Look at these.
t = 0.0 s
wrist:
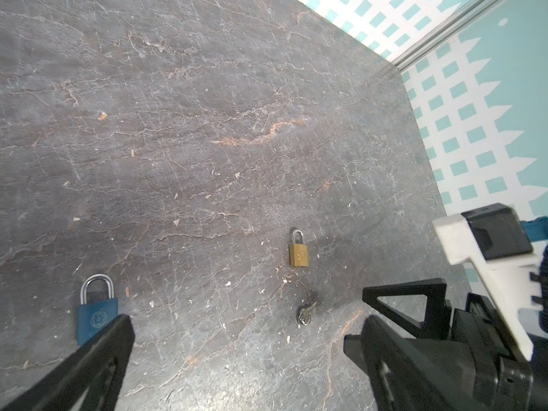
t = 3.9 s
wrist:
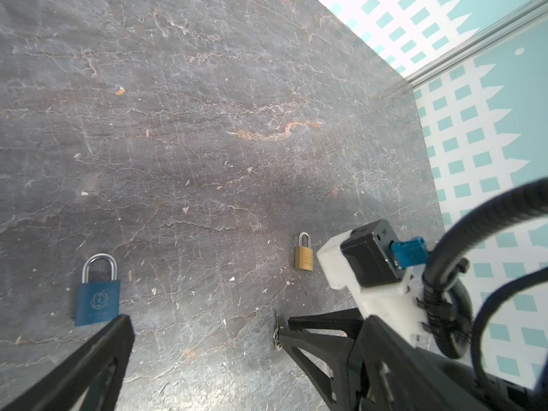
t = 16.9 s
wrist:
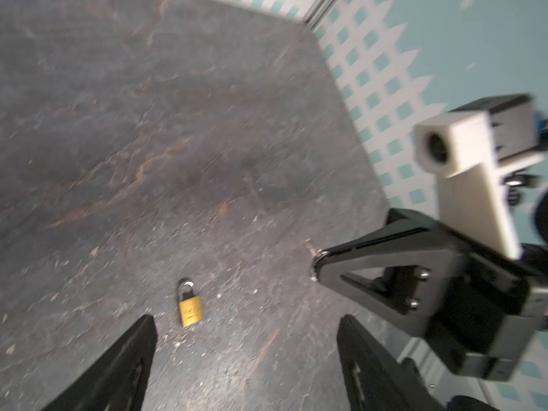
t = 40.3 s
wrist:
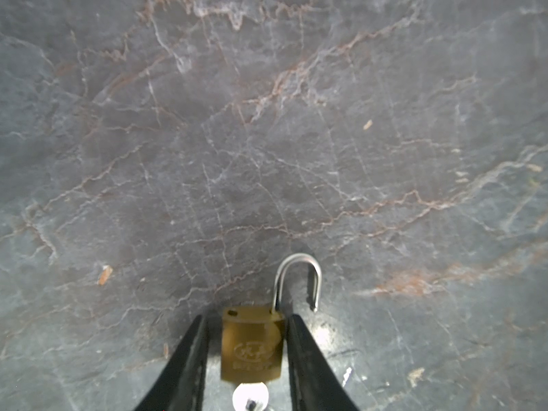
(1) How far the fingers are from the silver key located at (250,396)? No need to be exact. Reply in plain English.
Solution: roughly 3 centimetres
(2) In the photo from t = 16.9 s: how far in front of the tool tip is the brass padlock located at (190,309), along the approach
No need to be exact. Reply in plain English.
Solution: Estimated 12 centimetres.
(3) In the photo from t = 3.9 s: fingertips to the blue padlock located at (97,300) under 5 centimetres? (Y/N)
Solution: N.
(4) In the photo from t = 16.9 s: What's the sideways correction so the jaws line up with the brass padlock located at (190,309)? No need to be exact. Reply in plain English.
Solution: Probably 6 centimetres left.
